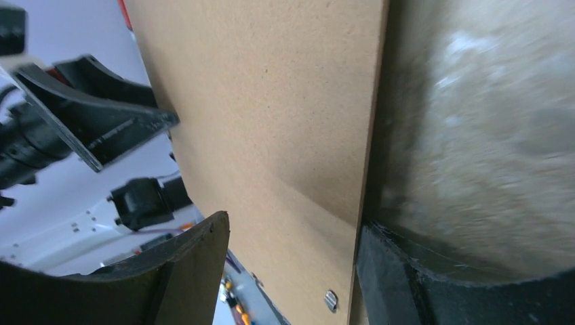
Has point x=489, y=236 got more than 4 centimetres of space between it and the camera? (Y/N)
Y

Of point x=427, y=116 and point x=136, y=139, is the latter farther from the camera? (Y/N)
Y

How far is point x=270, y=192 from me, looking through this camera (cm)? No need to be exact. Tell me briefly.
It's 19 centimetres away.

